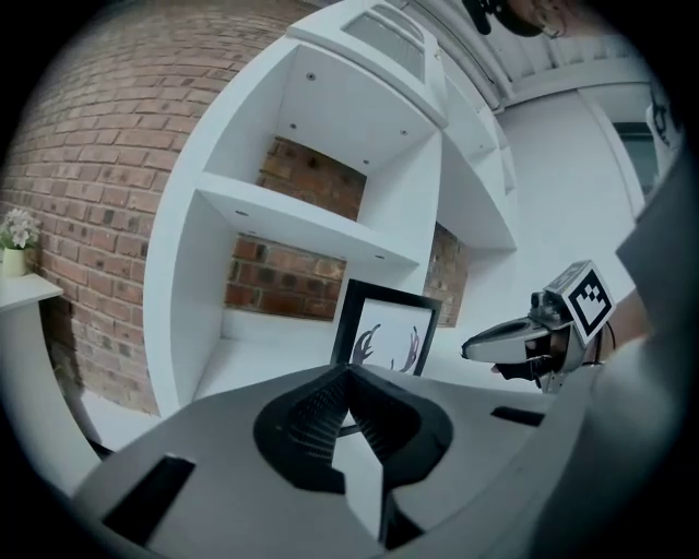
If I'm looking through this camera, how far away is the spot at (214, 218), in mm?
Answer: approximately 155 mm
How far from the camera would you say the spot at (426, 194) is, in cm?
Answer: approximately 22.2 cm
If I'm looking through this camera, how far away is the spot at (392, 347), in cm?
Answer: approximately 19.0 cm
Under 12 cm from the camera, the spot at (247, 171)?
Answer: no
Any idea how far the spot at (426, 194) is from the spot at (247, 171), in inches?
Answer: approximately 11.2 in
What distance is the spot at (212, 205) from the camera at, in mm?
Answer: approximately 135 mm
